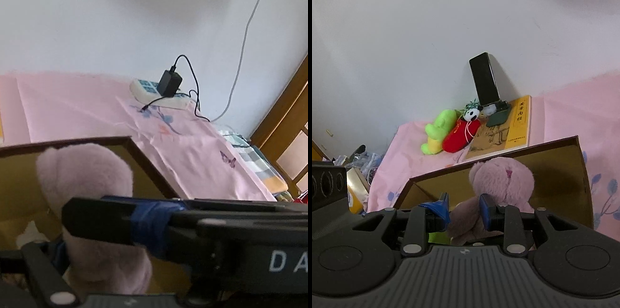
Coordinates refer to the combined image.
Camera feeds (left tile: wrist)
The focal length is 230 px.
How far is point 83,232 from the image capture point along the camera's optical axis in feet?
0.314

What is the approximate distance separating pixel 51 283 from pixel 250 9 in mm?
945

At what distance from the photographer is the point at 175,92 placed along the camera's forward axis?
60.6 centimetres

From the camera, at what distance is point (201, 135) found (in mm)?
595

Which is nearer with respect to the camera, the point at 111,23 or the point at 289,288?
the point at 289,288

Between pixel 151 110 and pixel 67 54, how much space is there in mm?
252

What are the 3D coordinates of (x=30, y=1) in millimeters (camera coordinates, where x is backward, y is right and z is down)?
(-358, -242, -323)

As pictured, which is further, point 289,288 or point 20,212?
point 20,212

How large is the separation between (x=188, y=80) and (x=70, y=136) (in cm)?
56.0

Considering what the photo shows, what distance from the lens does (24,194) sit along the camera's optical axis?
20.9 cm

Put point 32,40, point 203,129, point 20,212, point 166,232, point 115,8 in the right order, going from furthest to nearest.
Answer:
point 203,129 → point 115,8 → point 32,40 → point 20,212 → point 166,232

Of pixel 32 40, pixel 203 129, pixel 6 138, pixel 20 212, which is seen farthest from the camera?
pixel 203 129

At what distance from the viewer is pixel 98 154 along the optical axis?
0.485 feet

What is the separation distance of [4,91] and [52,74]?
15.0 cm

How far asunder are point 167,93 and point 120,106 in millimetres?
143

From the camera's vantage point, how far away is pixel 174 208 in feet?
0.286

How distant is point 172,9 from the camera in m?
0.557

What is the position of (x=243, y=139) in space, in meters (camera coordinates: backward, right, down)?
(-1.077, 0.432, -0.076)

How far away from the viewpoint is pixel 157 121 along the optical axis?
556 mm

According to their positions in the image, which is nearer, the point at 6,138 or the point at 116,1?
the point at 6,138

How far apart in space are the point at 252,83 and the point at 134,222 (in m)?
1.172

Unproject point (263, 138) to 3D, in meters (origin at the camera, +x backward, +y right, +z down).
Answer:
(-1.582, 0.802, -0.124)

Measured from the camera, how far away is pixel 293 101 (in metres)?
1.384
